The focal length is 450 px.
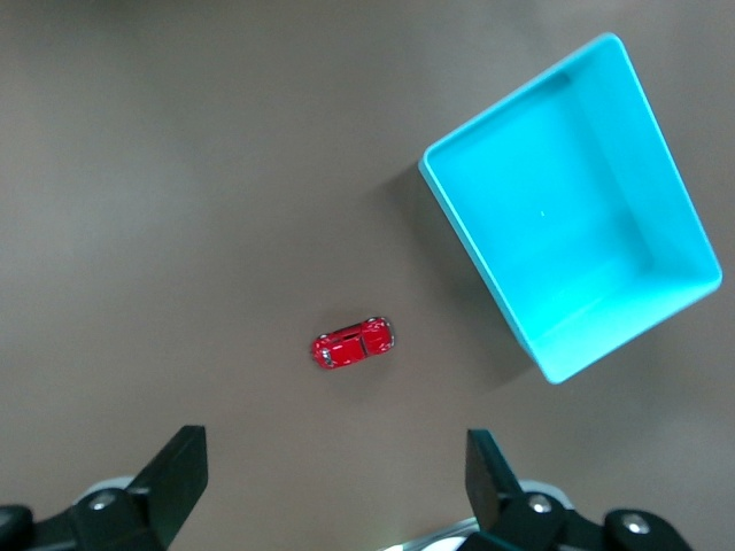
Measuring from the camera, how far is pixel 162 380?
491mm

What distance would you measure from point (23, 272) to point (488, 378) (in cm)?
53.5

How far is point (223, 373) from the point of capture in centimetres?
49.6

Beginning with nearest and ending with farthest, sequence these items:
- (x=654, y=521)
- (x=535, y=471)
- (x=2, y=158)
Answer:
1. (x=654, y=521)
2. (x=2, y=158)
3. (x=535, y=471)

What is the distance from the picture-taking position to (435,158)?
50.0 centimetres

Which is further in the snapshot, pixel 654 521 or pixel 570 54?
pixel 570 54

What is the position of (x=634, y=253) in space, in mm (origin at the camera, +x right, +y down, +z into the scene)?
(327, -30, 547)

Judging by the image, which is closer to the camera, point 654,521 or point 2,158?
point 654,521

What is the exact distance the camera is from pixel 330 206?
1.599 ft

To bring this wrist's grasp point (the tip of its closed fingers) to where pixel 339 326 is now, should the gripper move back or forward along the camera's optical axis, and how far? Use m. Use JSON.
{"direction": "forward", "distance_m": 0.342}

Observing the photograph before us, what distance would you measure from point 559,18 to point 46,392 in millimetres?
703

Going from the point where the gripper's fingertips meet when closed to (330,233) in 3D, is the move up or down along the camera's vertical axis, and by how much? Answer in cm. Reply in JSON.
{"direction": "up", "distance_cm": 10.8}

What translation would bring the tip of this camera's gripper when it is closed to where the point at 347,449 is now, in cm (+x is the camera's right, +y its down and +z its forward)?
(-1.7, 14.4, 36.2)

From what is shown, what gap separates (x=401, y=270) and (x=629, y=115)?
28.8 cm

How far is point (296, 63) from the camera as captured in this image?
47.0 cm

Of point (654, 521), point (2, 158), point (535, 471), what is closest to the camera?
point (654, 521)

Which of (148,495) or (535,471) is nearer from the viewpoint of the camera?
(148,495)

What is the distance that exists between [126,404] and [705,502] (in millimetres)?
749

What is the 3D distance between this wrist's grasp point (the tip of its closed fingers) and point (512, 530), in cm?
8.2

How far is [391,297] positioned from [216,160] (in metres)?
0.24

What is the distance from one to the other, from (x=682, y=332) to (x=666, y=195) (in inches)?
7.98

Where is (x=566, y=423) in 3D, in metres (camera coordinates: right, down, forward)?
(0.248, 0.185, 0.559)

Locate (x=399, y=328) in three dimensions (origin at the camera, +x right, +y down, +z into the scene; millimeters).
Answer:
(33, 60, 517)

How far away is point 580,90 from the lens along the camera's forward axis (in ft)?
1.62

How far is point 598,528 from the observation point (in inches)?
4.04

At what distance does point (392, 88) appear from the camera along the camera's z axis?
48.0 centimetres

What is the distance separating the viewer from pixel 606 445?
0.57m
